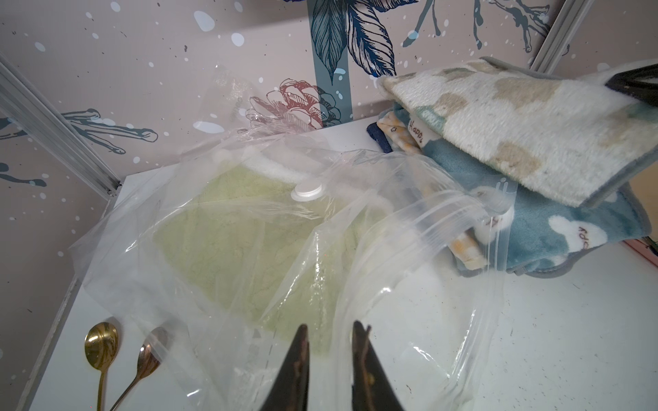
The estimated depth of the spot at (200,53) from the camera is 46.7 centimetres.
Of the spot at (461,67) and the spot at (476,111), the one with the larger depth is the spot at (461,67).
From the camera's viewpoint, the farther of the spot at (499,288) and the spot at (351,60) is the spot at (351,60).
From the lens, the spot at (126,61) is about 44.1 centimetres away.
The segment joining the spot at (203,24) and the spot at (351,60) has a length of 31.8 centimetres.
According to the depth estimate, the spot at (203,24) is 43.9 centimetres from the camera.
